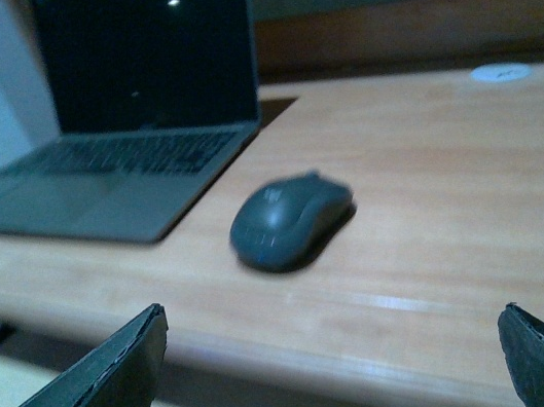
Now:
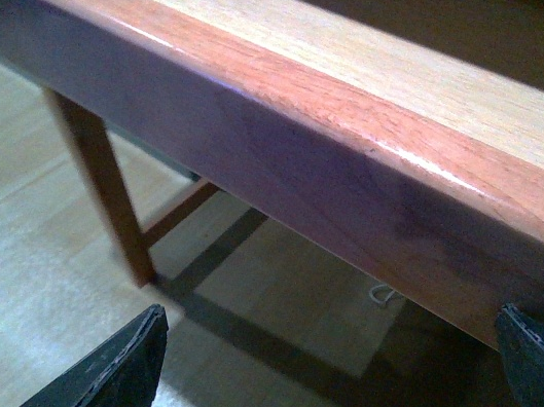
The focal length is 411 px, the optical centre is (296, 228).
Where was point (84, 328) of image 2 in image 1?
out of view
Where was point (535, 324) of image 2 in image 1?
on the gripper
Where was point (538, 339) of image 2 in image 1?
on the gripper
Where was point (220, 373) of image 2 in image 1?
out of view
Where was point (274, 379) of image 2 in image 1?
out of view
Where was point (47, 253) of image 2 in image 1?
out of view
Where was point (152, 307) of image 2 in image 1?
on the gripper
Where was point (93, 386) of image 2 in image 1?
on the gripper
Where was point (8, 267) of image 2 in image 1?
out of view
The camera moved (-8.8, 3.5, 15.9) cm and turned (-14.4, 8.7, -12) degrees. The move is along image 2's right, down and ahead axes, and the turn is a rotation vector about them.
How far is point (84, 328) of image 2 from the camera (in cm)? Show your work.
In image 1: out of view, so can't triangulate
Depth by eye ~ 77.5 cm
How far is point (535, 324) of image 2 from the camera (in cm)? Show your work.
In image 1: it moves with the camera, so can't triangulate
Depth by eye ~ 9.0 cm
